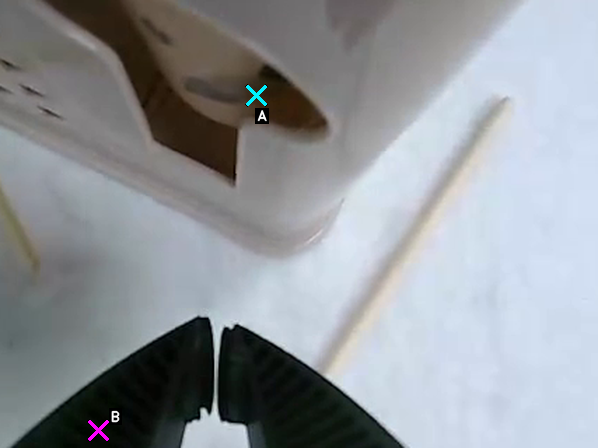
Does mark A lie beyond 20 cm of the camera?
No
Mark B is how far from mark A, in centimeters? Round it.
Around 6 cm
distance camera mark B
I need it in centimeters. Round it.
Around 10 cm
